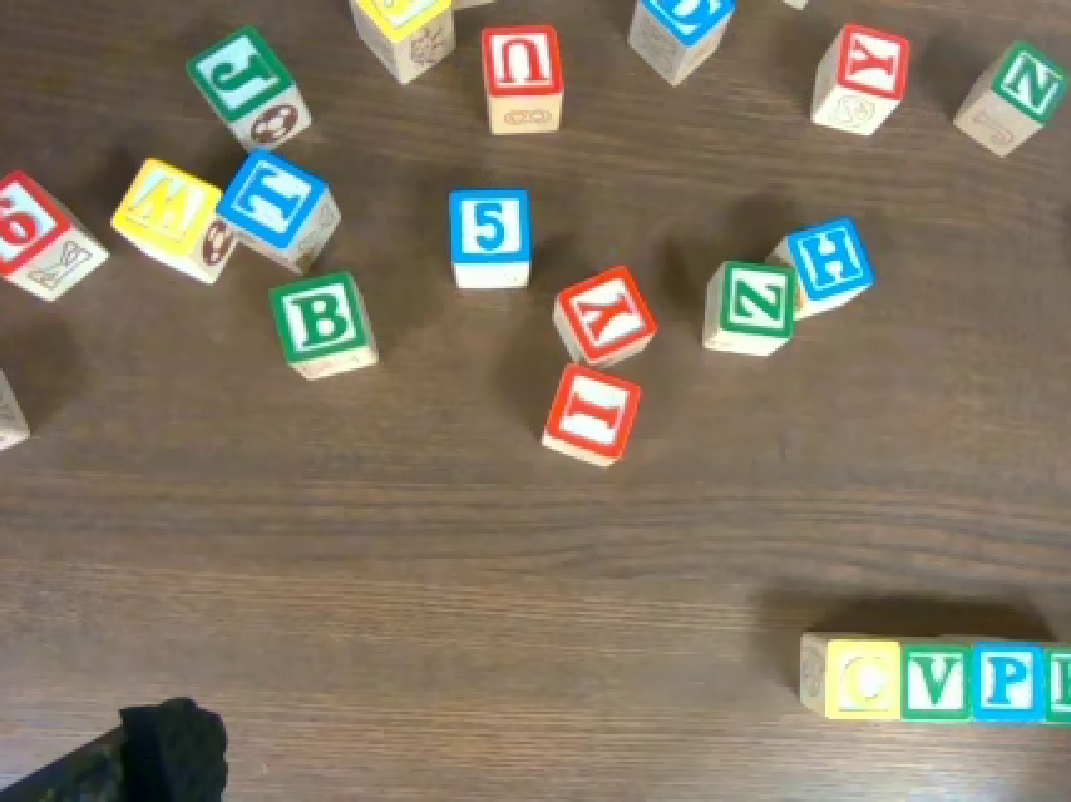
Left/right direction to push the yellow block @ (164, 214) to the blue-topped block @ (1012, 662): right.
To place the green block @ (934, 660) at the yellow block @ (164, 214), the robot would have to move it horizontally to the left in the image.
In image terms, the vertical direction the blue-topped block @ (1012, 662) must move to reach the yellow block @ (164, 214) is up.
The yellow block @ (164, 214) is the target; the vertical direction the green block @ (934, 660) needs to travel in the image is up.
